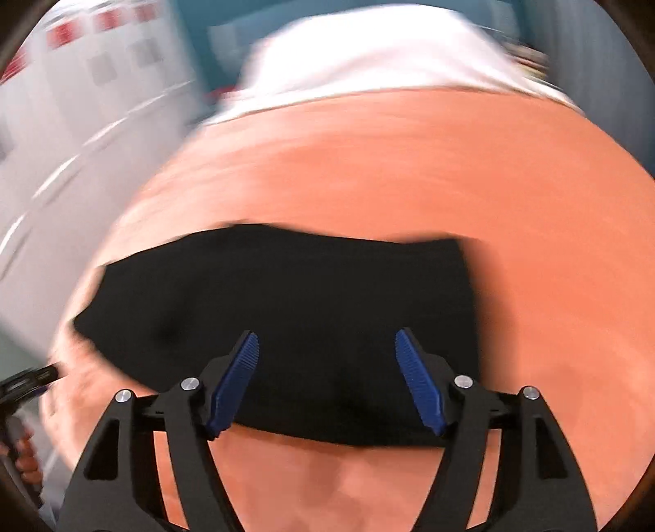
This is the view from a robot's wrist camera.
What's the camera depth reading for the pants near [285, 303]?
[A] 0.071m
[B] 0.228m
[C] 0.409m
[D] 0.127m
[B]
depth from camera for point [338, 142]
[A] 1.032m
[B] 0.474m
[B]
What is the distance between the camera and point [165, 376]?
[A] 0.204m
[B] 0.117m
[A]
